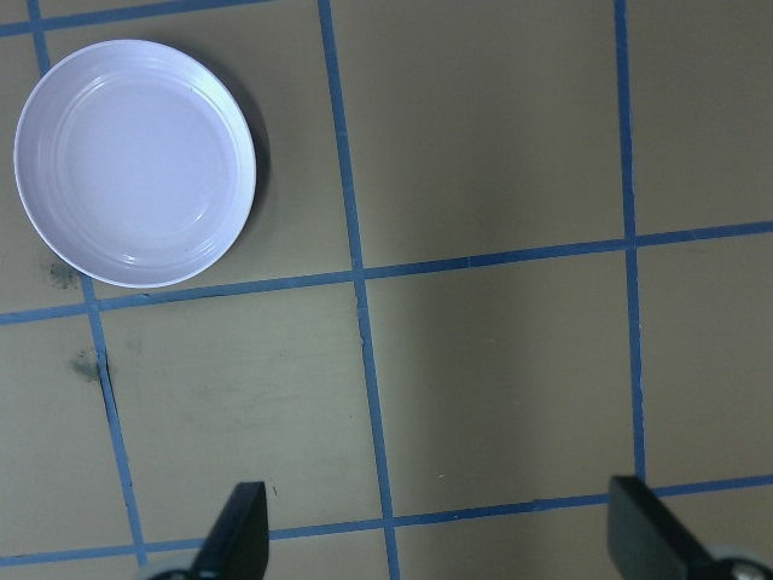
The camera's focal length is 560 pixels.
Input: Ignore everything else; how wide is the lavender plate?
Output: The physical width of the lavender plate comes out to 19.9 centimeters.
